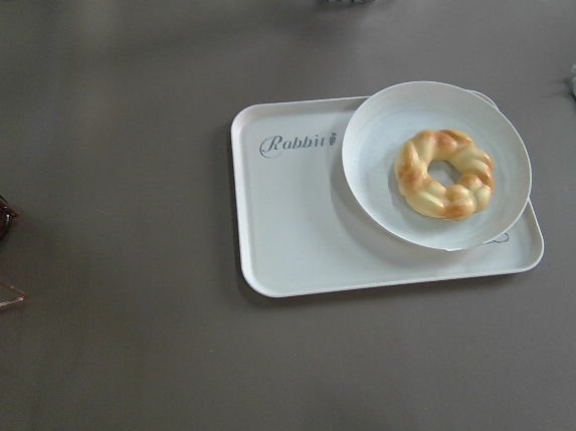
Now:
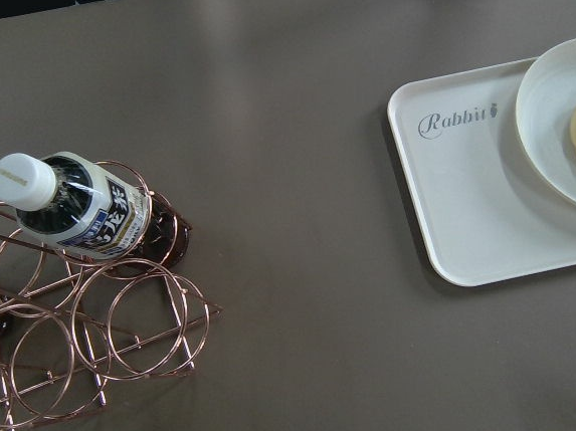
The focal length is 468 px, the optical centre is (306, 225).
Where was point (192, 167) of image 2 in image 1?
[35, 158]
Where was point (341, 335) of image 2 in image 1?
[141, 333]
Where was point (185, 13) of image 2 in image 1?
[66, 20]
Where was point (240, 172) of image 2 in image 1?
[81, 168]
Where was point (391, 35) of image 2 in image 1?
[253, 62]
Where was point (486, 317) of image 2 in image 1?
[286, 330]
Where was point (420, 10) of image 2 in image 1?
[285, 44]
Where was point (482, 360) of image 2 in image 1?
[274, 370]
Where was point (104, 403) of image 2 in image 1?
out of view
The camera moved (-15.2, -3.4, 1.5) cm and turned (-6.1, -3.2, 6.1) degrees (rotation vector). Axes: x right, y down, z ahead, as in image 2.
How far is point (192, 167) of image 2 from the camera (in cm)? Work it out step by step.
In image 1: (35, 158)
Lens distortion: small
Corrected for the turn = (35, 158) rotated by (6.1, 3.2, -6.1) degrees = (56, 137)
Disparity in x = 56 - 192 = -136 px
Pixels from centre = 56 - 306 = -250 px
Depth = (focal length × move right - pixels from centre × move ahead) / disparity = (468 × (-15.2) - (-250) × 1.5) / (-136) = (-7113.6 - (-375)) / (-136) = -6738.6 / (-136) = 49.5 cm
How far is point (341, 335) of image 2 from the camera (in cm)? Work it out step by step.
In image 1: (141, 333)
Lens distortion: small
Corrected for the turn = (141, 333) rotated by (6.1, 3.2, -6.1) degrees = (182, 295)
Disparity in x = 182 - 341 = -159 px
Pixels from centre = 182 - 306 = -124 px
Depth = (focal length × move right - pixels from centre × move ahead) / disparity = (468 × (-15.2) - (-124) × 1.5) / (-159) = (-7113.6 - (-186)) / (-159) = -6927.6 / (-159) = 43.6 cm
